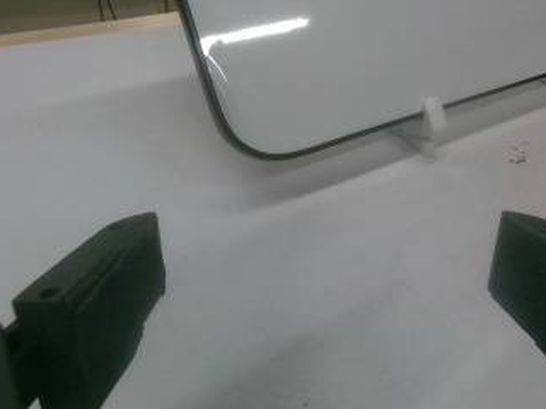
Taking 11 cm as the threshold, is the point at (243,133) beyond it from the camera?
Options: No | Yes
Yes
distance from camera to the point at (418,26)?
Options: 21.6 cm | 33.3 cm
21.6 cm
Guess how far the point at (531,353) is from the lens.
Options: 14.9 cm | 8.6 cm
14.9 cm
depth from camera for the point at (323,205)
Options: 40.2 cm | 20.5 cm
20.5 cm
What is the distance between the point at (58,218) and the point at (418,26), measured point to point?
Options: 165.9 cm | 85.9 cm | 44.5 cm | 23.0 cm
23.0 cm
If I'm looking through this camera, how far away is the point at (58,218)?
Options: 10.1 cm | 2.6 cm | 5.1 cm | 19.8 cm
19.8 cm
Tell me how far into the scene the point at (19,234) sits, measured from the camera.
Options: 19.1 cm | 12.5 cm
19.1 cm
